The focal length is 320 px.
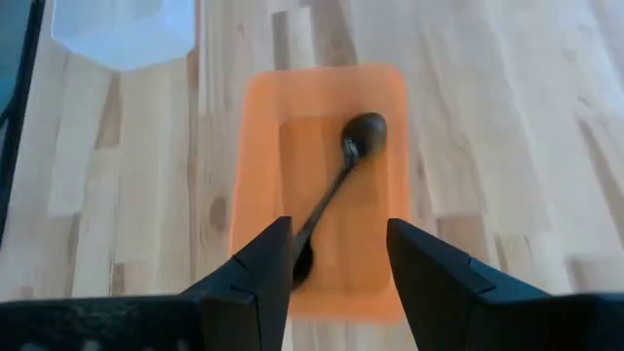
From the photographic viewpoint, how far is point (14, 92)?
1.284ft

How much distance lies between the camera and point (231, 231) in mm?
299

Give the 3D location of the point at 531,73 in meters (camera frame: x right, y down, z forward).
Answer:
(0.198, -0.094, 0.289)

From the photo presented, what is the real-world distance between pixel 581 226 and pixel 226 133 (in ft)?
1.07

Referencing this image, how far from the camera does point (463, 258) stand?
7.5cm

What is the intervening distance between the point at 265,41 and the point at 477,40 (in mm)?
218

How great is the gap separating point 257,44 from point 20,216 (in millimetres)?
321

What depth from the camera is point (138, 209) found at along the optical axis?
321mm

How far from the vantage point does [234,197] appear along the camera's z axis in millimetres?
307

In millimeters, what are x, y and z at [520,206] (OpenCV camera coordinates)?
(170, 26, 263)

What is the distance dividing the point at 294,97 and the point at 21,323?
0.30 meters

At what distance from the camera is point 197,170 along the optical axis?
32.1 centimetres

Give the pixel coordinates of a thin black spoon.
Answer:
(336,185)

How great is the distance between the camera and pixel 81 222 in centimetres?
32.8

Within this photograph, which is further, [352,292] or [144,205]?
[144,205]

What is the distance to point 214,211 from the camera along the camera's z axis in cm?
30.7

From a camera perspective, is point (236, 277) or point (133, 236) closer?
point (236, 277)
